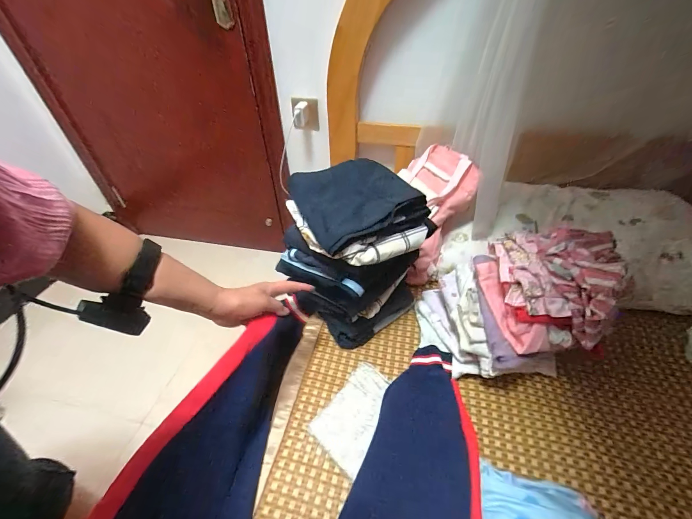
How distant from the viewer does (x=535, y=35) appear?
634 mm

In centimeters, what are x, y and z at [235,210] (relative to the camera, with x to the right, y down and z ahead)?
(-48.1, -21.3, 129.9)

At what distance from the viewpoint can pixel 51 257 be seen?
270mm

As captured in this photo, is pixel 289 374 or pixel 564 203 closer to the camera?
pixel 289 374

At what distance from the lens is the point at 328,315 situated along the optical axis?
0.63 meters

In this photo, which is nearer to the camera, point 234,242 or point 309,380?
point 309,380

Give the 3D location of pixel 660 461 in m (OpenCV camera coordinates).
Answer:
(0.503, 0.322, 0.477)

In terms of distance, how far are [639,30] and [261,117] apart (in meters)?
0.98

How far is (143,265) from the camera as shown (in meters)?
0.37

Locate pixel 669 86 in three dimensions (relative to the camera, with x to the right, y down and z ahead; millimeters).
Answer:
(708, -378, 654)

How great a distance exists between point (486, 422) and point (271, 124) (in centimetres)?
104.1

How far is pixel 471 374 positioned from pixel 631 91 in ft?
2.44

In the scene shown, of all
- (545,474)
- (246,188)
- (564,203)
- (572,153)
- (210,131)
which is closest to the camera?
(545,474)

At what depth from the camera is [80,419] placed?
35.05 inches

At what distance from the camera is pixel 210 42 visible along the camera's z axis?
34.83 inches

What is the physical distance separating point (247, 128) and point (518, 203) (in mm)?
908

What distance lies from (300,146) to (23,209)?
0.89 metres

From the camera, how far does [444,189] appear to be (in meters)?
0.68

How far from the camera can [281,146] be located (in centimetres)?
107.3

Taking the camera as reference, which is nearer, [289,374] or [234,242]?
[289,374]

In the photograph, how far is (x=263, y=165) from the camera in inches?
45.55

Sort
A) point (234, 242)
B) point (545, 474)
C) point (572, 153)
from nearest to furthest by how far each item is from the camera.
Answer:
point (545, 474) < point (572, 153) < point (234, 242)

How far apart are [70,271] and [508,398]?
689 millimetres
